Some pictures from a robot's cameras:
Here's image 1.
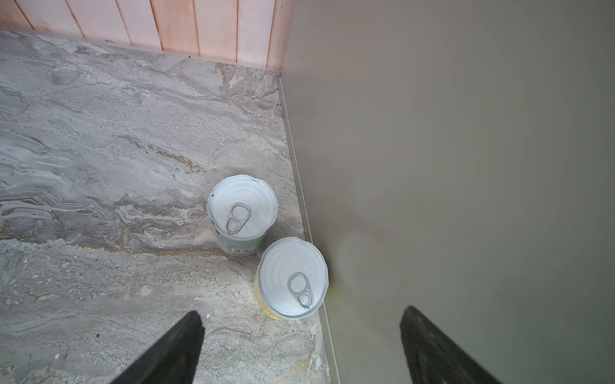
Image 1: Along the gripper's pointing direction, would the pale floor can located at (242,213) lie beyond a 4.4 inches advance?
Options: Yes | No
Yes
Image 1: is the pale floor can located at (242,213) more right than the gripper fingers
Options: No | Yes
No
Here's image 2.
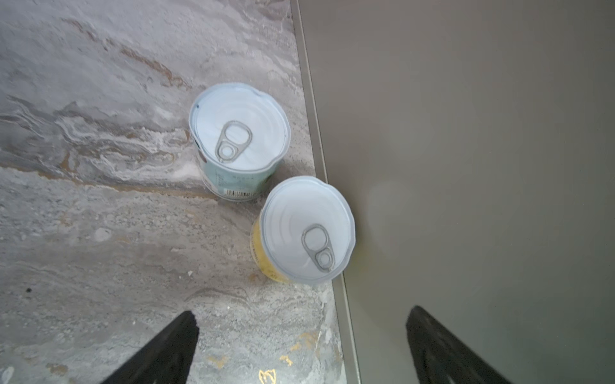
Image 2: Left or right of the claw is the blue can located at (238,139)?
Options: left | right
left
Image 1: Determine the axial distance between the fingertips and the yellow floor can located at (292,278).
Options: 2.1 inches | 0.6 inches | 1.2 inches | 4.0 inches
4.0 inches
